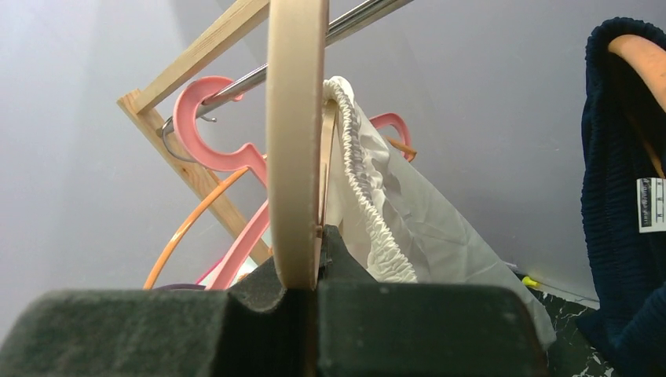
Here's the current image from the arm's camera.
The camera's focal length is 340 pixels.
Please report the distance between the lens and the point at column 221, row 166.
24.2cm
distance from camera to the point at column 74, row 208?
65.9cm
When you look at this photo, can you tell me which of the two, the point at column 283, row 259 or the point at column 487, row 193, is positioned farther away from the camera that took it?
The point at column 487, row 193
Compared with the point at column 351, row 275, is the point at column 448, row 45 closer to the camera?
No
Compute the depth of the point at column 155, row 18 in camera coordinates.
68.3cm
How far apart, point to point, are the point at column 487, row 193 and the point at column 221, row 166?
48.6cm
